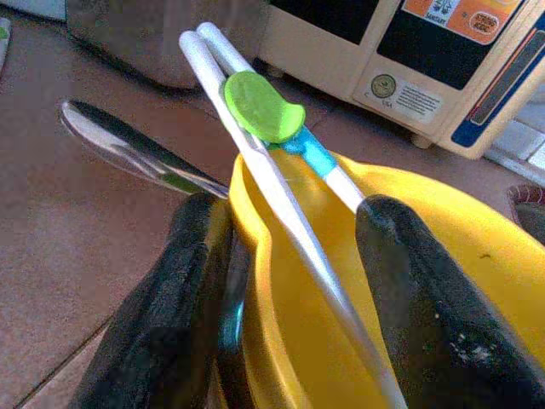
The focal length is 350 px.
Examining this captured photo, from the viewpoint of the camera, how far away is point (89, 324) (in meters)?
0.114

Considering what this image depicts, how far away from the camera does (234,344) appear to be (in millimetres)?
81

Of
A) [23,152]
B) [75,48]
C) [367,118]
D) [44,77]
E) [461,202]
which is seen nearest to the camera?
[461,202]

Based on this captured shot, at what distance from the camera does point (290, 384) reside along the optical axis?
62 mm

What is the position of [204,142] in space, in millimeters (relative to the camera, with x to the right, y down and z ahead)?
(-43, -37, 213)

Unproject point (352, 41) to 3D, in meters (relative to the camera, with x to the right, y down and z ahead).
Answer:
(0.057, -0.121, 0.258)

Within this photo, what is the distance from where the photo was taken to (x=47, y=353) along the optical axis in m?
0.105

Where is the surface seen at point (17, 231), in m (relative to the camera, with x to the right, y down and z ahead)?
(-0.097, 0.011, 0.130)

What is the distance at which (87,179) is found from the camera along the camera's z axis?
0.525 ft

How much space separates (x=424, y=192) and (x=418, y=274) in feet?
0.275

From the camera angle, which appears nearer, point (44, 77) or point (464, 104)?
point (44, 77)

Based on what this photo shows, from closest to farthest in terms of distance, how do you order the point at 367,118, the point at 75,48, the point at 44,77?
1. the point at 44,77
2. the point at 75,48
3. the point at 367,118

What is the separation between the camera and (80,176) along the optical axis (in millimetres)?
160

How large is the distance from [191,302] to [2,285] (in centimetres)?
9.3

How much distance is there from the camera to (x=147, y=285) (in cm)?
6.5

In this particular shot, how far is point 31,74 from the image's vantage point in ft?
0.688

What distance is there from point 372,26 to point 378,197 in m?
0.198

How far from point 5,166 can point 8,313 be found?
74 millimetres

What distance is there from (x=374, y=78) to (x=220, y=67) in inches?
7.01

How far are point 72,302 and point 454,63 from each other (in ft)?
0.880

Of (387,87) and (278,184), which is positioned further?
(387,87)

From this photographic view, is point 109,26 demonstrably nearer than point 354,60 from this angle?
Yes

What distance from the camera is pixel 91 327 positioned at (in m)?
0.114
